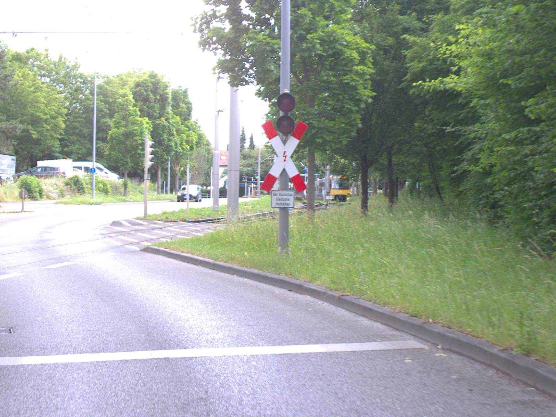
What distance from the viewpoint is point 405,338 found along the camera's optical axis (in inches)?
458

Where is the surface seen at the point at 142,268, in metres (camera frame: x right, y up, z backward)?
(-2.39, -1.06, -21.02)

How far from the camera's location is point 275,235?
24008 mm

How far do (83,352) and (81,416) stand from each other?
9.40 feet

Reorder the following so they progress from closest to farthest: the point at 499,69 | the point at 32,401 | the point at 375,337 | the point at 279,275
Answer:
the point at 32,401 < the point at 375,337 < the point at 279,275 < the point at 499,69

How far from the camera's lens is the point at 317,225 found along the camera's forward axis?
89.5ft

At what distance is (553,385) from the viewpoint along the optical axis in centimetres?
850

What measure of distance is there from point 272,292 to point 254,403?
8237 millimetres

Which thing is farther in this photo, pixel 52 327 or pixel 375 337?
pixel 52 327

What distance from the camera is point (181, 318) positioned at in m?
13.5

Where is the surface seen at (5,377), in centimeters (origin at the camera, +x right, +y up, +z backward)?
(-216, -133, -940)

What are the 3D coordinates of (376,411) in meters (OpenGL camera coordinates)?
(0.66, -1.35, -7.96)

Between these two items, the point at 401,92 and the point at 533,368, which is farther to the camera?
the point at 401,92

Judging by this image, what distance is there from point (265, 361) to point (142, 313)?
165 inches

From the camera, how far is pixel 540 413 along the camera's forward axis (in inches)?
317

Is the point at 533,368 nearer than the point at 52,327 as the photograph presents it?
Yes

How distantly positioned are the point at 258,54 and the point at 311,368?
1770 cm

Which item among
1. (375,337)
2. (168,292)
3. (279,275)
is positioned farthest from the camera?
(279,275)

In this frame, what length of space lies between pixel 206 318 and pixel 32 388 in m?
4.71

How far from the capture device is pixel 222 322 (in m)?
13.1

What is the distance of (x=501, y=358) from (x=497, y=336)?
2.69 ft

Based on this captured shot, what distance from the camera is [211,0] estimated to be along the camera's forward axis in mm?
27975

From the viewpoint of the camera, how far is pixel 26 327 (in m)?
12.7
